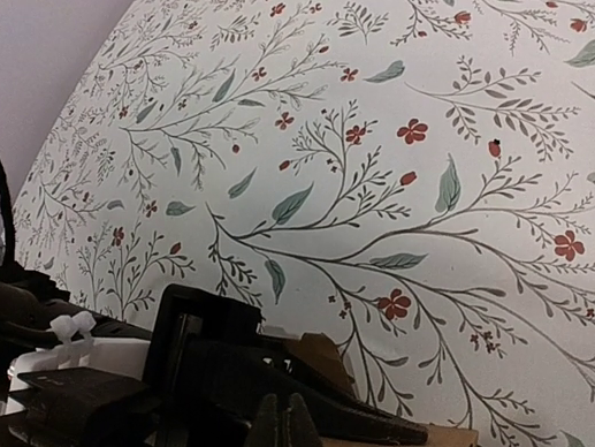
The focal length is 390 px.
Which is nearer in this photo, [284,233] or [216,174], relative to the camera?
[284,233]

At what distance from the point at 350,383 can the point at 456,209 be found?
0.099 metres

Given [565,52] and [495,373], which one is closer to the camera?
[495,373]

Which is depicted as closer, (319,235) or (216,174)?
(319,235)

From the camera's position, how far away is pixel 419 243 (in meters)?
0.188

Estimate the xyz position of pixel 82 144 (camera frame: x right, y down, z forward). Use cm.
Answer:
(-26.9, -9.7, 43.4)

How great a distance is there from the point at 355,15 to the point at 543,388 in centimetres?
27.1

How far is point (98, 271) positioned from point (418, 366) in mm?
278

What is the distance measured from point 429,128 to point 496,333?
0.376 feet

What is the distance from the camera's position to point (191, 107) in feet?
1.079

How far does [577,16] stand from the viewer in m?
0.175

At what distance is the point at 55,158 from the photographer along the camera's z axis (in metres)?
0.471

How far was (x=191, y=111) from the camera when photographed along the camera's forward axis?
1.074ft

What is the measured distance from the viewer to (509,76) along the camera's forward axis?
19.0 centimetres

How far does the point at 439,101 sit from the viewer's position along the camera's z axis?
8.21 inches

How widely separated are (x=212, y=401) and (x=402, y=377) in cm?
9.1

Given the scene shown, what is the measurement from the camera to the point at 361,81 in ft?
0.795

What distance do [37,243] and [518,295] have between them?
0.495 metres

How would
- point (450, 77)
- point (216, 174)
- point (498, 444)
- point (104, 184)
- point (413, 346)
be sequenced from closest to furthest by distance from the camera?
point (498, 444), point (413, 346), point (450, 77), point (216, 174), point (104, 184)

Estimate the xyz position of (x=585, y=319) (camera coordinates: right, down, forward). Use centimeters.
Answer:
(12.5, 4.3, 13.6)

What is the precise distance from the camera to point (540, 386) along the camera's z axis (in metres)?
0.136

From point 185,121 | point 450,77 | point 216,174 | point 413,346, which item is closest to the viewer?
point 413,346

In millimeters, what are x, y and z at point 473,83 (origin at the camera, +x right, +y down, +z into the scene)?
(102, -79, 200)
